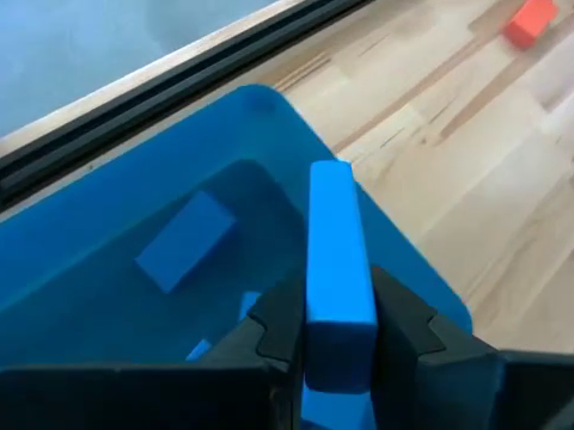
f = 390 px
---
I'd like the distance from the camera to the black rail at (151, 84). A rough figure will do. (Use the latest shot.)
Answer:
0.27 m.
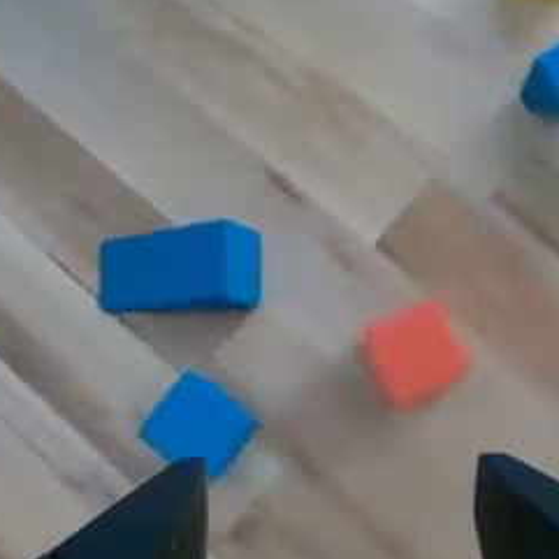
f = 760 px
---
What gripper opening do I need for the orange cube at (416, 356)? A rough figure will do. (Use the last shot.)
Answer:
0.03 m.
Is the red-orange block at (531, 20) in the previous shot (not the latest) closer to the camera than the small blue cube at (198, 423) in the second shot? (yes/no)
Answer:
No.
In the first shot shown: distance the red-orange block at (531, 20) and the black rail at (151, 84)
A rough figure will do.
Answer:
0.36 m.
